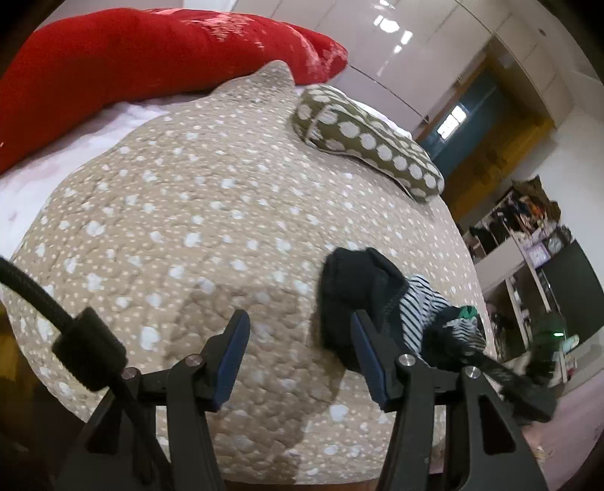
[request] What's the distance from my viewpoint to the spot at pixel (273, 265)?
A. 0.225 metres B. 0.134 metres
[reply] A.
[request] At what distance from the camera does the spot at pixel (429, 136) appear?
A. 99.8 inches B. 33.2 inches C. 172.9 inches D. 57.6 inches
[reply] A.
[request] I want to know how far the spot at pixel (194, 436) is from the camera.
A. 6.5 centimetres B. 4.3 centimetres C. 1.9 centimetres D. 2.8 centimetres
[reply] B.
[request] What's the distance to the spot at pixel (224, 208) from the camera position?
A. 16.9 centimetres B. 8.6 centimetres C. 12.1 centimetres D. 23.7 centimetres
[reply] D.
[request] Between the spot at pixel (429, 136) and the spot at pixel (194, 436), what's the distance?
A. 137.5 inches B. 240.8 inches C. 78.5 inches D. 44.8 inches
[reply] A.
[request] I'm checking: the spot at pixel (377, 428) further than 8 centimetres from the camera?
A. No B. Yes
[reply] B.
